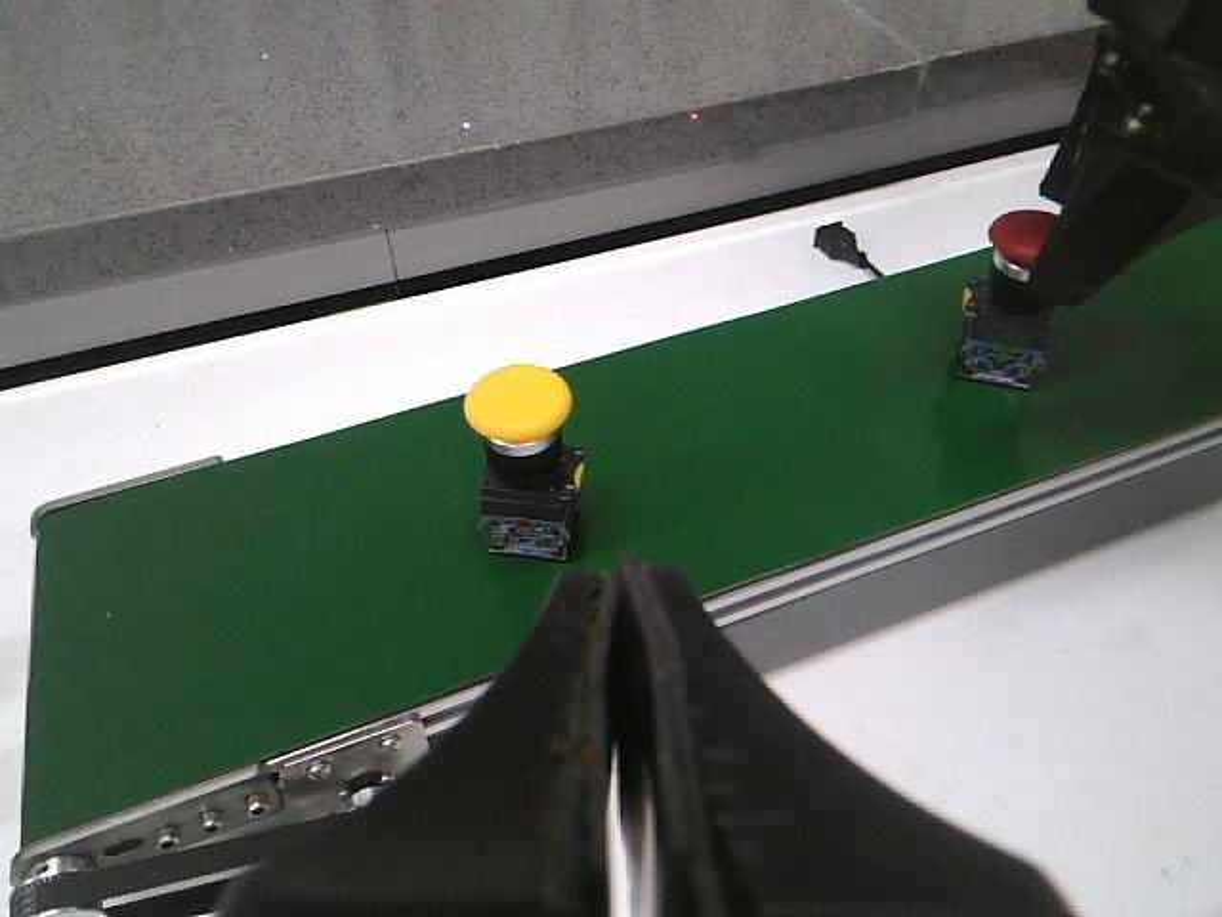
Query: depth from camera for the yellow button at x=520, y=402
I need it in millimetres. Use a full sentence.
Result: The yellow button at x=520, y=402 is at a depth of 316 mm.
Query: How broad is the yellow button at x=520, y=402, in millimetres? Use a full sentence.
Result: Edge to edge, the yellow button at x=520, y=402 spans 36 mm.
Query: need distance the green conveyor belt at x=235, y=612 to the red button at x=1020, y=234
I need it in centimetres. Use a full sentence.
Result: The actual distance between the green conveyor belt at x=235, y=612 and the red button at x=1020, y=234 is close to 34.4 cm.
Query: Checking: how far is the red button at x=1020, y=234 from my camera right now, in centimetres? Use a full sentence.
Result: The depth of the red button at x=1020, y=234 is 38.3 cm.
